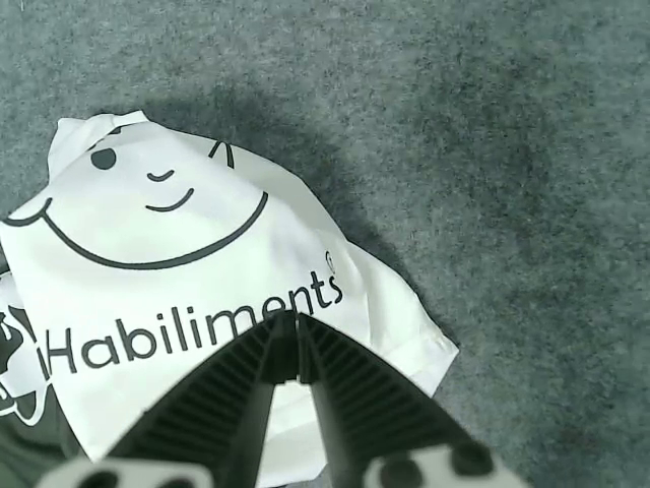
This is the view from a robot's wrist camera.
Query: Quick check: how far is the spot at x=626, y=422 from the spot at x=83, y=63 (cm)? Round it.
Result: Approx. 39 cm
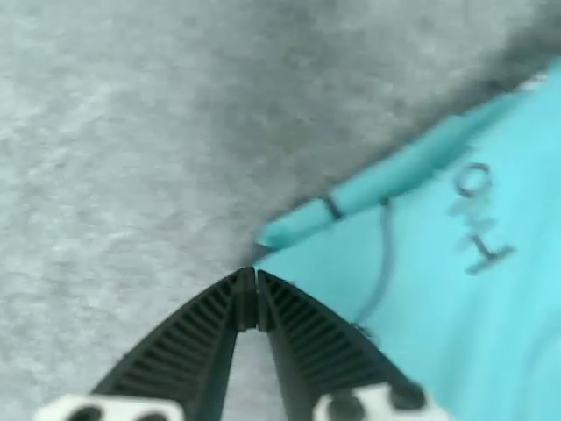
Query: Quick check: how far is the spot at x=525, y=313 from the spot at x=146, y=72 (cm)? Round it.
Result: Approx. 18 cm
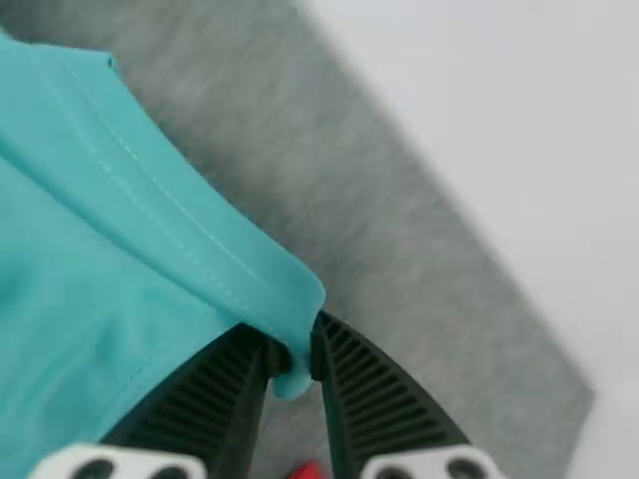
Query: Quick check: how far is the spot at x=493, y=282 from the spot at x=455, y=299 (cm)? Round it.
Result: Approx. 6 cm
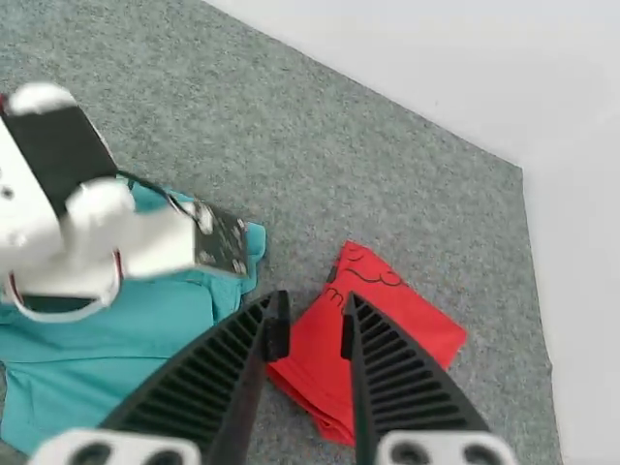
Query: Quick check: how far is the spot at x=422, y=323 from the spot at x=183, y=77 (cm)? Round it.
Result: Approx. 34 cm
